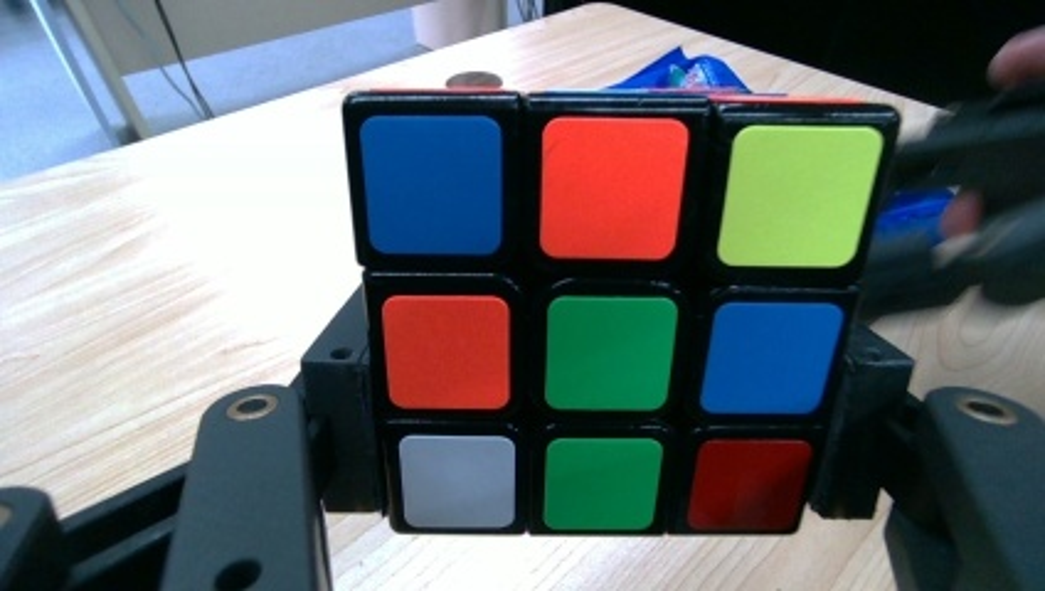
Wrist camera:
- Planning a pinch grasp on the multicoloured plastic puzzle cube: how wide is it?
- approximately 2.4 inches
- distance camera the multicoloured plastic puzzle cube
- approximately 2.7 inches
